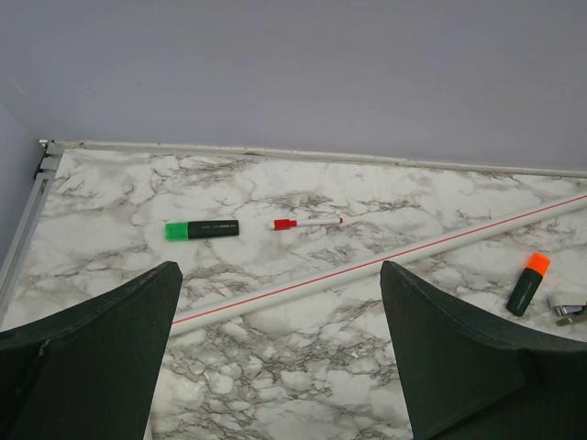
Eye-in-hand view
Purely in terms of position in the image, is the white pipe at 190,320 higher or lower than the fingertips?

lower

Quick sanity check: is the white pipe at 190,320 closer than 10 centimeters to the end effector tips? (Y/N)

N

